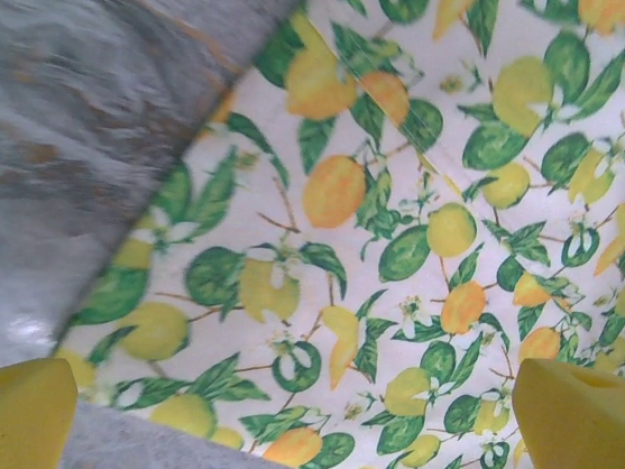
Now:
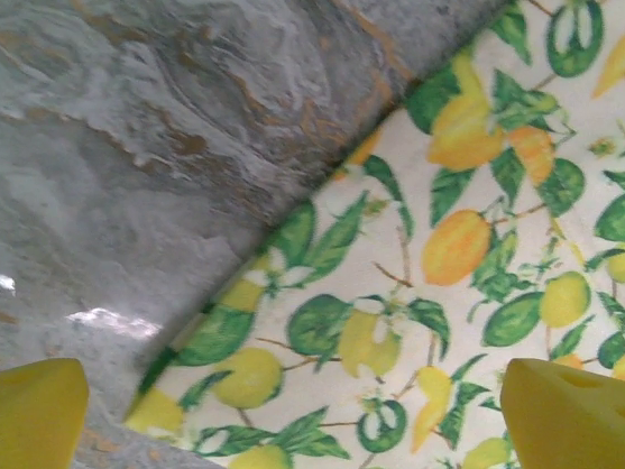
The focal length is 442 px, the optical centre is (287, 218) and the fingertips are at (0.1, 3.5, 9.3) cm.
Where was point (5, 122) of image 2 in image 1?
out of view
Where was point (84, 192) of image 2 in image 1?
out of view
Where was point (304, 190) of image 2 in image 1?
[161, 183]
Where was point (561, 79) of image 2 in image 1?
[399, 26]
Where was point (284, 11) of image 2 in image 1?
[108, 26]
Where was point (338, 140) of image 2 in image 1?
[184, 135]
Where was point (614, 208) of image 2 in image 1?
[475, 139]
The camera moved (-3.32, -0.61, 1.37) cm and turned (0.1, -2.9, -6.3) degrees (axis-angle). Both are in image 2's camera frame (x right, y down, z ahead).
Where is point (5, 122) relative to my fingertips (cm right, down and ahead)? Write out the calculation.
Same point in image 1: out of view, so can't triangulate
Estimated depth: about 9.2 cm
Right of the camera = (x - centre x) * depth / focal length = (5 - 287) * 9.2 / 442 = -5.9 cm
Down from the camera = (y - centre y) * depth / focal length = (122 - 218) * 9.2 / 442 = -2.0 cm
From the fingertips = (right, down, depth) - fingertips = (-5.9, -2.0, 9.2) - (0.1, 3.5, 9.3) = (-6.0, -5.5, -0.1) cm
Between the fingers? no
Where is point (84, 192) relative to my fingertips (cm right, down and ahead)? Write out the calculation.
Same point in image 1: out of view, so can't triangulate
Estimated depth: about 10.1 cm
Right of the camera = (x - centre x) * depth / focal length = (84 - 287) * 10.1 / 442 = -4.6 cm
Down from the camera = (y - centre y) * depth / focal length = (192 - 218) * 10.1 / 442 = -0.6 cm
From the fingertips = (right, down, depth) - fingertips = (-4.6, -0.6, 10.1) - (0.1, 3.5, 9.3) = (-4.7, -4.1, 0.8) cm
Between the fingers? no
